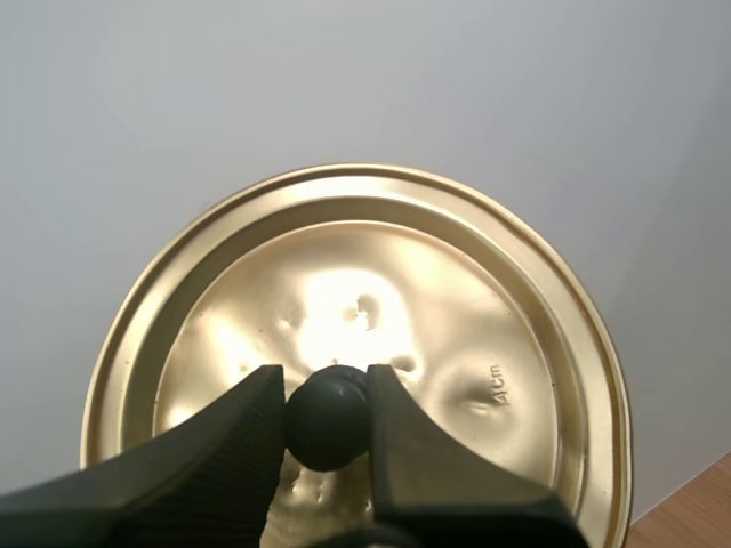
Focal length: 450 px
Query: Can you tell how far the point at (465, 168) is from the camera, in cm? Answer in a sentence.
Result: The point at (465, 168) has a depth from the camera of 42.8 cm.
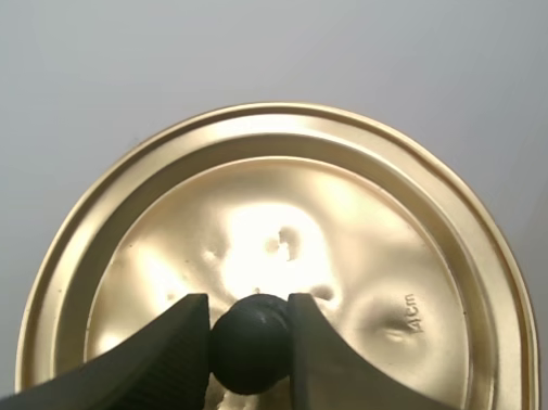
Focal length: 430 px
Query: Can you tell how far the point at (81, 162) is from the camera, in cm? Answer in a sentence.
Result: The point at (81, 162) has a depth from the camera of 40.9 cm.
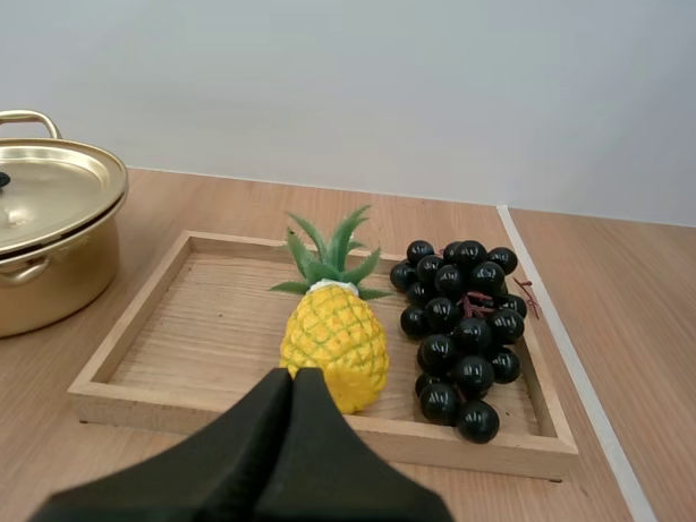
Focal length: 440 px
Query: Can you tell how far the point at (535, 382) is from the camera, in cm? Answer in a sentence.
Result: The point at (535, 382) has a depth from the camera of 25.7 cm.
